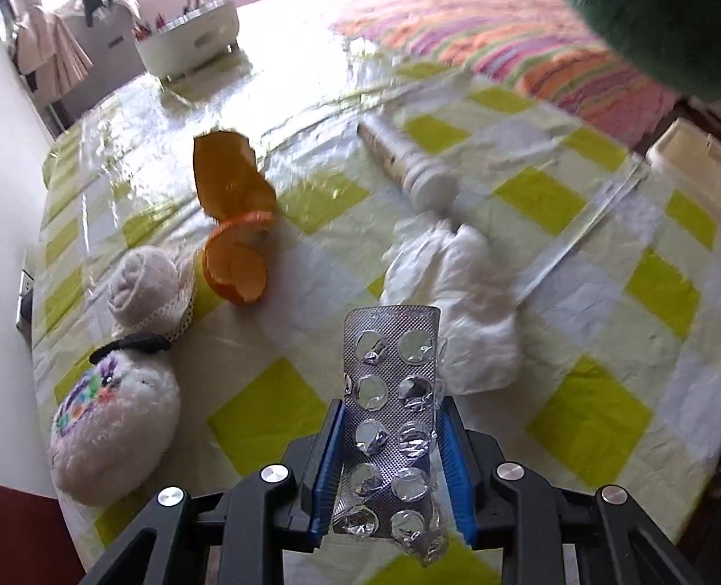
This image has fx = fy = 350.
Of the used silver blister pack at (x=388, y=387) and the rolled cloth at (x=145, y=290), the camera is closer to the used silver blister pack.
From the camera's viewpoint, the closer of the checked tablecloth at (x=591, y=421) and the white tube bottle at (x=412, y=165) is the checked tablecloth.
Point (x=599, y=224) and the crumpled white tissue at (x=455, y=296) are 144 millimetres apart.
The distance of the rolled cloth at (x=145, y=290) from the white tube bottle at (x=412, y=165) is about 173 millimetres.
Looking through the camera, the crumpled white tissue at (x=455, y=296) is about 147 millimetres away.
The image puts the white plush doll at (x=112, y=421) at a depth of 117 millimetres.
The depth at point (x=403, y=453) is 100 millimetres.
